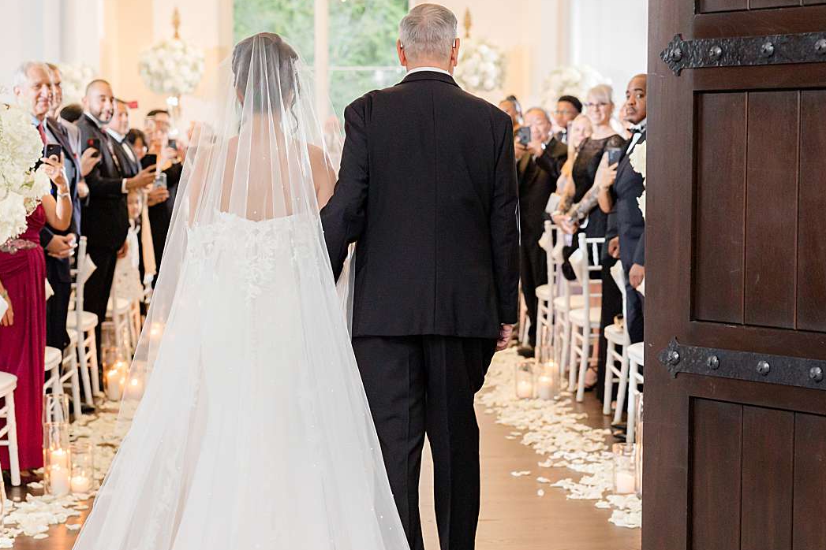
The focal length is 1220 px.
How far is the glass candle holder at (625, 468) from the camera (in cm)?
537.9
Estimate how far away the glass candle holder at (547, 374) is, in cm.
766.4
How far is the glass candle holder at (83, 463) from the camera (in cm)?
546.1
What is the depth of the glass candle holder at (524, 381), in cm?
767.2
